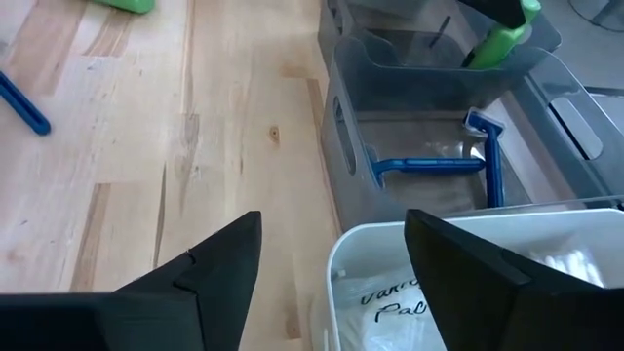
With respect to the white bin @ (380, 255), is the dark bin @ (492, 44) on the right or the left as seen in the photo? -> Right.
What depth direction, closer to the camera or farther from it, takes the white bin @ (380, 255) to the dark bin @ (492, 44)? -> Farther.
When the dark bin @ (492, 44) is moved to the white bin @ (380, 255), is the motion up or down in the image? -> Down.
